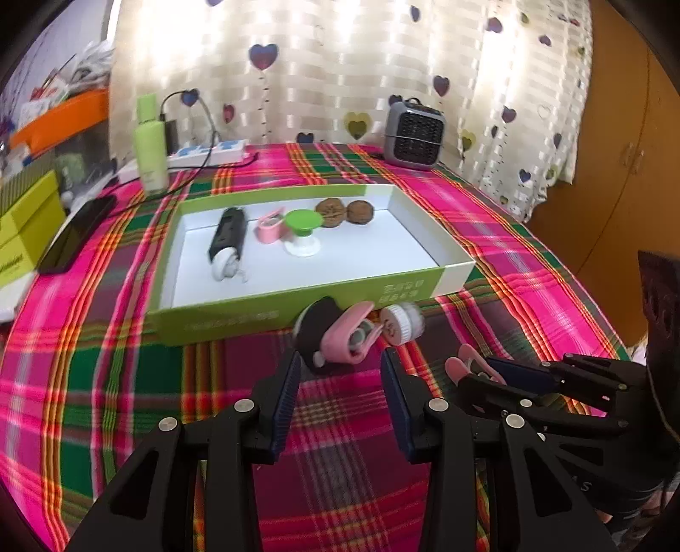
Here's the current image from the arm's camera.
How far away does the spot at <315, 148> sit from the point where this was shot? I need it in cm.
48.7
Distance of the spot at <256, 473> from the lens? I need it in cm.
10.4
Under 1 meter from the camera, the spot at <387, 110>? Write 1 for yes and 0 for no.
1
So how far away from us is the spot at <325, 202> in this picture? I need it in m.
0.249
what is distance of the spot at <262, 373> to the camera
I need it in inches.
5.8
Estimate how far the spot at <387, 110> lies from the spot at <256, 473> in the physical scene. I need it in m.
0.689
